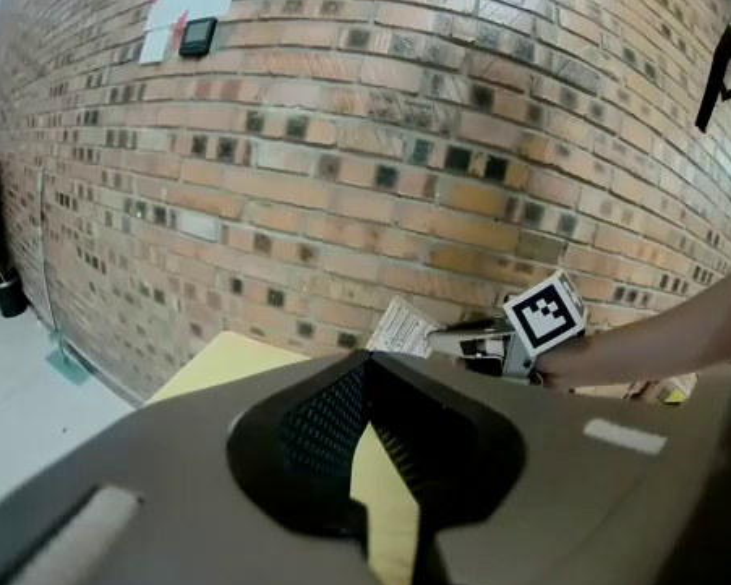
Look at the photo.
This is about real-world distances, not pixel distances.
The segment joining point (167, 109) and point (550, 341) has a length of 80.9 centimeters.
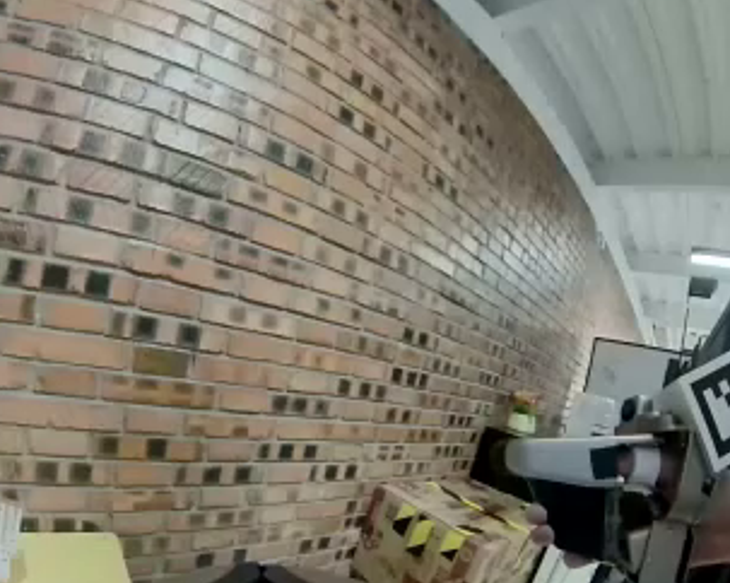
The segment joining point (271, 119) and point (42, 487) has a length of 89.4 centimeters.
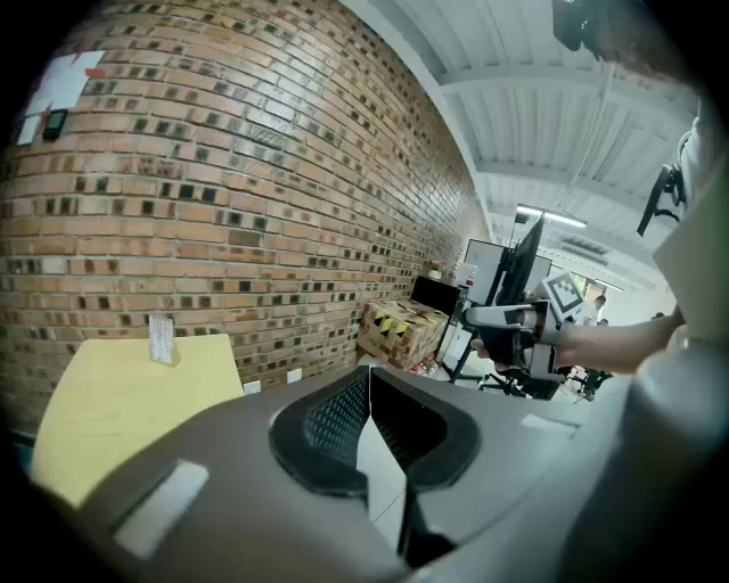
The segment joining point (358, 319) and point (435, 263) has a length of 98.6 centimeters.
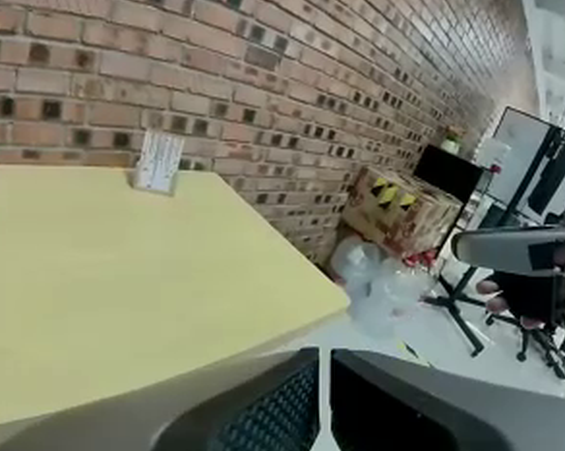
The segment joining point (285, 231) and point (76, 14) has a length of 106.9 centimeters.
